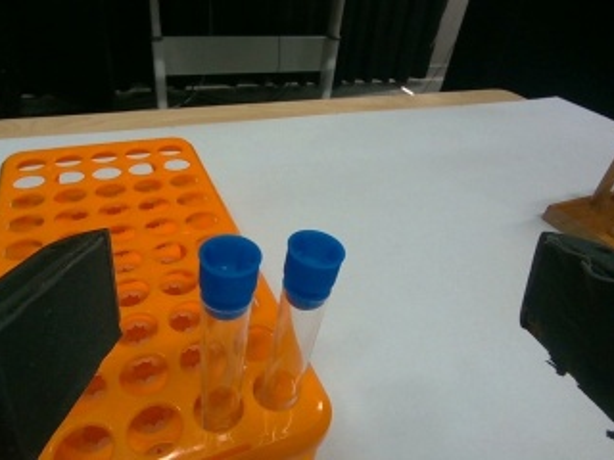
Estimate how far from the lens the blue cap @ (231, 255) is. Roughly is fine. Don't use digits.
eleven centimetres

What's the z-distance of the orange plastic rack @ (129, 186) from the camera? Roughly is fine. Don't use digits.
twenty-six centimetres

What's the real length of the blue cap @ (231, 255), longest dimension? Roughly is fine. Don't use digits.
two centimetres

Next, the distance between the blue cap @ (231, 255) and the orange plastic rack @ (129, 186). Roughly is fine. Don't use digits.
seventeen centimetres

